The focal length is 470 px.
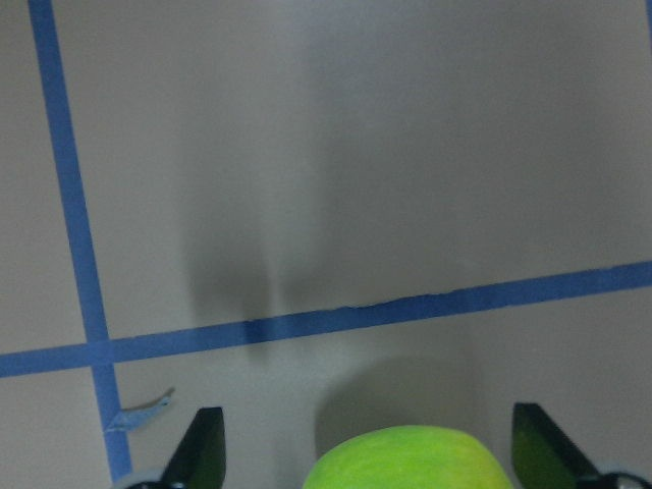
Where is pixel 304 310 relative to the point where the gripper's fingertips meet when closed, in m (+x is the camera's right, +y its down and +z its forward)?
(-0.022, -0.031, 0.033)

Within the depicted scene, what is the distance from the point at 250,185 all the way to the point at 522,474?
137 mm

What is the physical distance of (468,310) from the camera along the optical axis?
0.622ft

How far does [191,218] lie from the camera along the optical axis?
19.2 cm

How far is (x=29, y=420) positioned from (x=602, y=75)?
273 millimetres

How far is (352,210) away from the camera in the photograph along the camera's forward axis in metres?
0.190

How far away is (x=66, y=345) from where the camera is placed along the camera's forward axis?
0.650 ft

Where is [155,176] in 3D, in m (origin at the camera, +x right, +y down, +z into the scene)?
(-0.070, -0.028, 0.192)

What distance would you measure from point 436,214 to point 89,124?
0.145 meters

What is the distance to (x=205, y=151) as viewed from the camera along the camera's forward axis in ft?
0.624

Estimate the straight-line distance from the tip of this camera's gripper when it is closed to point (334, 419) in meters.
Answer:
0.039

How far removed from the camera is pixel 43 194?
19.4 cm

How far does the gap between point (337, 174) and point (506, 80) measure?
75mm

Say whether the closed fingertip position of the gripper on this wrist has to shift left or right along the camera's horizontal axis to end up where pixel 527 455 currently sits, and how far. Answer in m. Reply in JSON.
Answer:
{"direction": "right", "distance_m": 0.044}

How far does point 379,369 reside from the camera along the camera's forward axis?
19.3 centimetres

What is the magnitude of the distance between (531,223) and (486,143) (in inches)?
1.43

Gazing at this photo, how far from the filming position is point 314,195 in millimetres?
190

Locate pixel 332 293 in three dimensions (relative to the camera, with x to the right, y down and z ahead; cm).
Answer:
(0.2, 1.9, 19.2)

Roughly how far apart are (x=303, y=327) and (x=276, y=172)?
6.4 cm

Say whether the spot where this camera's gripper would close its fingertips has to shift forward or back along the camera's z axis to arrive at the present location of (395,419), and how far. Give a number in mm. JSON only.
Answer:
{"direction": "forward", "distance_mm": 34}

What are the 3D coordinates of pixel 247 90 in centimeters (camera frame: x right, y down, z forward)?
(-3.2, -6.2, 18.8)

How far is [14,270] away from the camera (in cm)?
19.7
